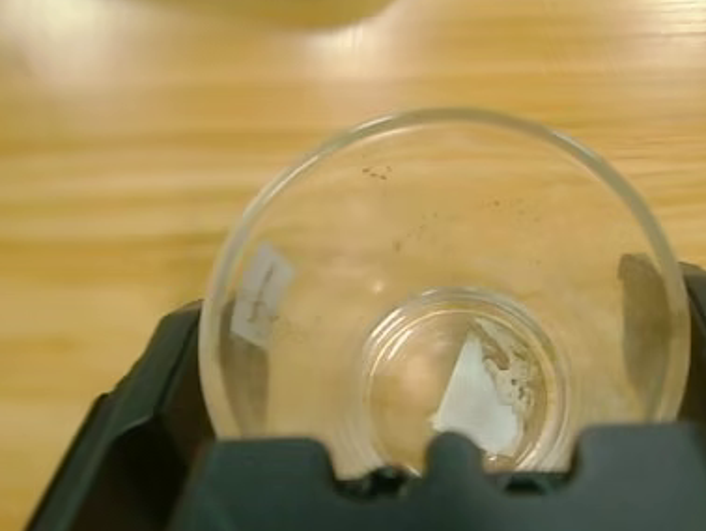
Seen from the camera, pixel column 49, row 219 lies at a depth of 21.2 centimeters.
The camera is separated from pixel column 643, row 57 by 18.6 centimeters.
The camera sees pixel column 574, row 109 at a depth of 18.4 centimeters.
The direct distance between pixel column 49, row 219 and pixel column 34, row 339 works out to 4.3 centimeters.
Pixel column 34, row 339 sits 19.6 centimeters from the camera.
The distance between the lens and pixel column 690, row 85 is 17.9 centimeters.
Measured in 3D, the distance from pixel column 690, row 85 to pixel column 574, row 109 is 3.9 centimeters.
